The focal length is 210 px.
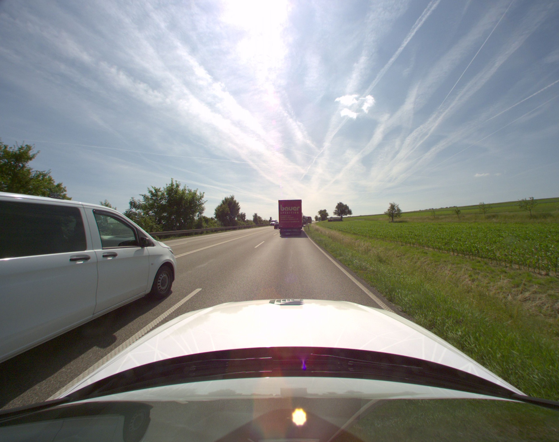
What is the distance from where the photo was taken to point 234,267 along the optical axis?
23.4 feet

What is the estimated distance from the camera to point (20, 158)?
11.5m

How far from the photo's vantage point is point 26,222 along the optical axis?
2.16 m

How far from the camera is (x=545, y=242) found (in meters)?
12.3

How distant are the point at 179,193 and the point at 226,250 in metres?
20.4

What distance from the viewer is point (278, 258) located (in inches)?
341

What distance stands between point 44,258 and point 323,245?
1144 centimetres

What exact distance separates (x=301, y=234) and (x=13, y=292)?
74.6 feet

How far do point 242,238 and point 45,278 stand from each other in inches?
702

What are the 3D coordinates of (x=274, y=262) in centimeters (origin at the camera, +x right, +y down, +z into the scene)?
(-35, 158, 784)

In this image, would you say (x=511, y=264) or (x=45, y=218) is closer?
(x=45, y=218)

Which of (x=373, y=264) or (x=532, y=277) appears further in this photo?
(x=532, y=277)

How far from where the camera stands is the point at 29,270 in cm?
210

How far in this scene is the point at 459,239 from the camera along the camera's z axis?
52.0ft

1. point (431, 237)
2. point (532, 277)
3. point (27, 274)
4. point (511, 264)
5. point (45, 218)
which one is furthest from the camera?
point (431, 237)

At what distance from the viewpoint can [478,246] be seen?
13.2m

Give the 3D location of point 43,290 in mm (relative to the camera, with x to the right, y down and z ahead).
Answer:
(-2503, 725, 2181)

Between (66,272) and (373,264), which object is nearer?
(66,272)

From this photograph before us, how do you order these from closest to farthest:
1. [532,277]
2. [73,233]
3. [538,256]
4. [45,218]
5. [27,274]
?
1. [27,274]
2. [45,218]
3. [73,233]
4. [532,277]
5. [538,256]

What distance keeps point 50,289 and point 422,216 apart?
287 feet

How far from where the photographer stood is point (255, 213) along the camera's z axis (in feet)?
248

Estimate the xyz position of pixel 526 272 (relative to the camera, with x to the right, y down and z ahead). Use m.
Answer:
(9.16, 1.95, 7.87)

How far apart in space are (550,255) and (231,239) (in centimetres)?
1918
